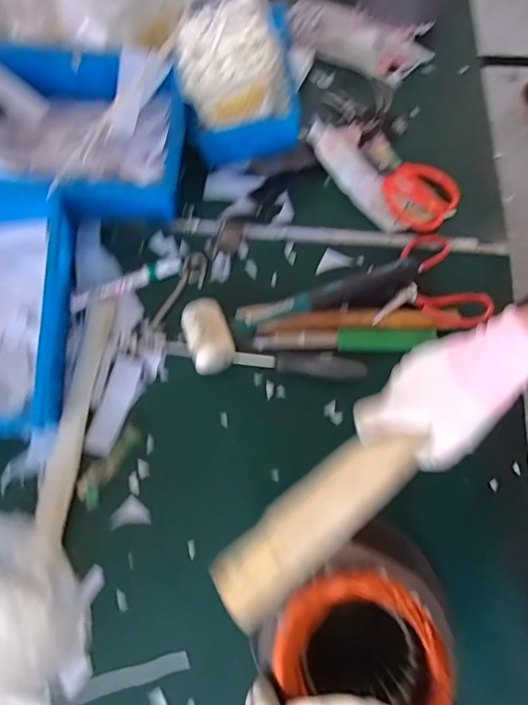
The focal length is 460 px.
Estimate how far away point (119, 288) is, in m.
0.571
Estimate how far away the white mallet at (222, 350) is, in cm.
54.2
